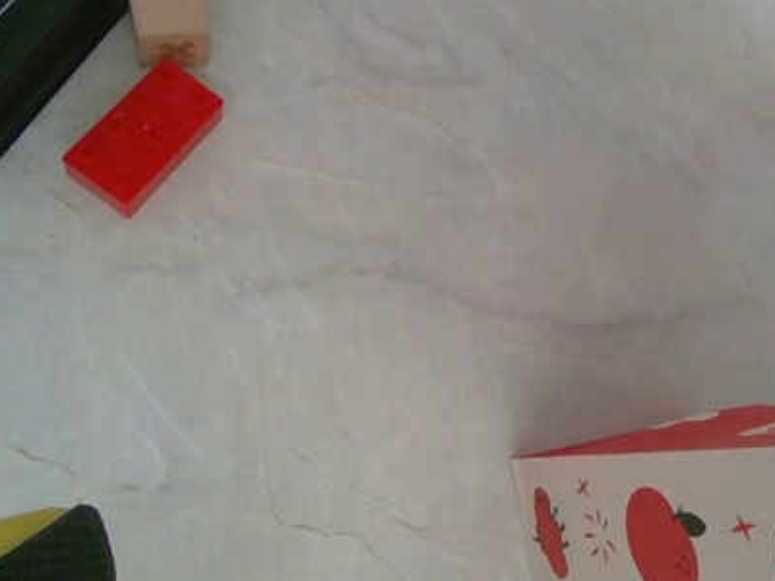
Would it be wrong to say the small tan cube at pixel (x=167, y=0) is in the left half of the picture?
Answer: No
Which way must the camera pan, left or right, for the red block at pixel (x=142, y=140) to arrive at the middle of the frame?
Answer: Left
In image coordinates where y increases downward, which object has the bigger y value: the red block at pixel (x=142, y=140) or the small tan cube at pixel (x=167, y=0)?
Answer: The red block
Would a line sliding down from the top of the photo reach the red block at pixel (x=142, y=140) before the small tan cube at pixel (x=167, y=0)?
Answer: No
